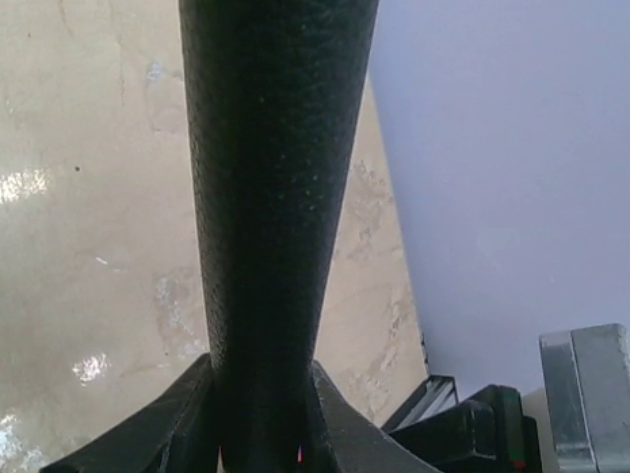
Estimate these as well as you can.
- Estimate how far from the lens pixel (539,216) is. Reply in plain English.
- Looks like 66.5 centimeters.
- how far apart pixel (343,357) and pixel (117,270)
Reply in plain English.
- I get 30.5 centimeters.
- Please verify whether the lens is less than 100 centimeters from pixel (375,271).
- Yes
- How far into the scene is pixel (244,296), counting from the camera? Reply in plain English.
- It's about 9.1 centimeters away.
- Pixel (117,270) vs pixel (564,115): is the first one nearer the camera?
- Yes
